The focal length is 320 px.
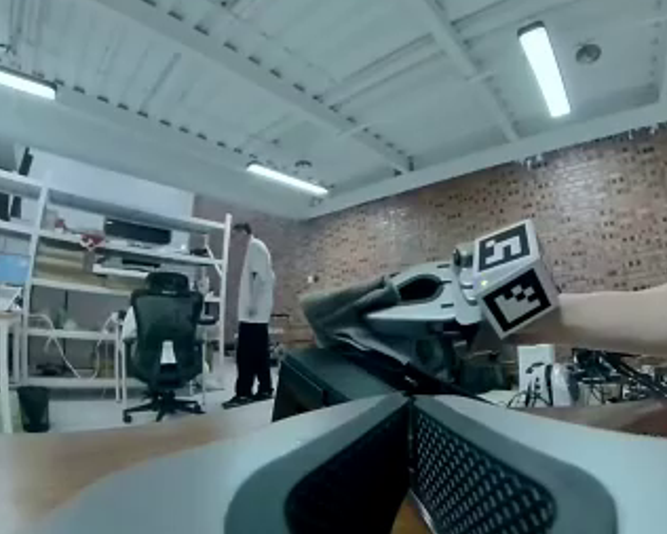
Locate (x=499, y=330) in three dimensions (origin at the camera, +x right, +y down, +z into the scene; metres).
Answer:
(0.142, 0.059, 0.253)

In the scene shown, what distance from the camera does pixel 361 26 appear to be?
1.973m

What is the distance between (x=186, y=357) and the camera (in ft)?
7.590

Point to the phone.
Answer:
(317, 380)

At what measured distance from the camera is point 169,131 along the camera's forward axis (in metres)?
3.306

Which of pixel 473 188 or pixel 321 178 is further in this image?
pixel 321 178

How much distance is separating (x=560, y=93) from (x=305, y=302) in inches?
113.22

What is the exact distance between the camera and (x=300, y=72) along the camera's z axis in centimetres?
253.4

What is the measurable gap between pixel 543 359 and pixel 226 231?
10.487 ft

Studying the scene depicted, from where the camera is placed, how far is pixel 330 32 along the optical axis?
2067 millimetres

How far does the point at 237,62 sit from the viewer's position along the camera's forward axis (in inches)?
89.97

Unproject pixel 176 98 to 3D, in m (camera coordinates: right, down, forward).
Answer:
(-1.595, -1.575, 2.836)

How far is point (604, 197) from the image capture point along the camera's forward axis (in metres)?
2.509

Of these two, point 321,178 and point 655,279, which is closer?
point 655,279

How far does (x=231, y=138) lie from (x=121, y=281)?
6.379 ft

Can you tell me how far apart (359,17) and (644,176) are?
10.532 ft

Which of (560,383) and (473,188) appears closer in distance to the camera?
(560,383)

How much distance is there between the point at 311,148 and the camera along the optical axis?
3838 millimetres
